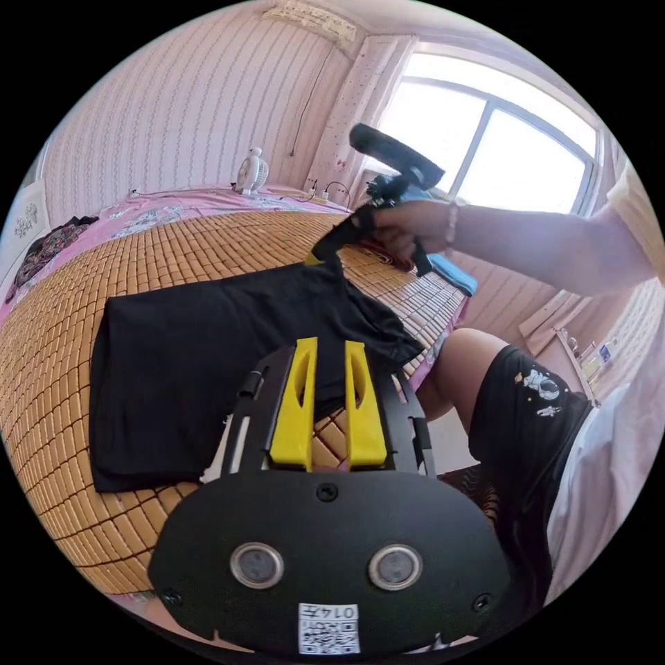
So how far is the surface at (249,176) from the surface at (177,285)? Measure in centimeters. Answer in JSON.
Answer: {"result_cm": 116.1}
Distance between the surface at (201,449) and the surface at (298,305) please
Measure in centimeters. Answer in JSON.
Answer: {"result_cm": 28.1}
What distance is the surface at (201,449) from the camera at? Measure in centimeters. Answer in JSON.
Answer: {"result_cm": 16.0}
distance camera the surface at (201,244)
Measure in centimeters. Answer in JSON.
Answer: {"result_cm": 45.1}
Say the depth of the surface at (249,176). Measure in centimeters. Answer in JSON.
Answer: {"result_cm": 93.0}
